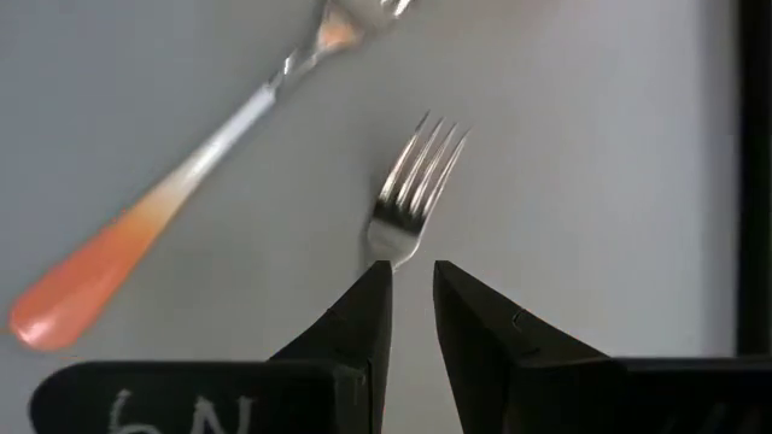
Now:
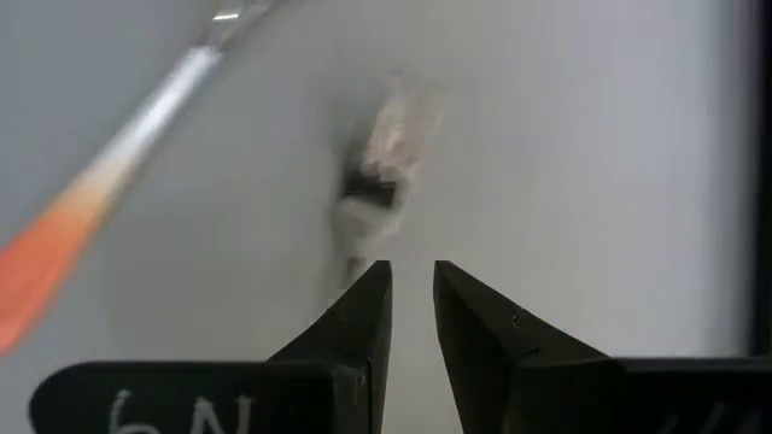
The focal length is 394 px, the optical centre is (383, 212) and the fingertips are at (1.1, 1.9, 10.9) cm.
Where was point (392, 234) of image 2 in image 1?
[413, 254]
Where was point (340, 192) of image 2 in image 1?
[368, 221]
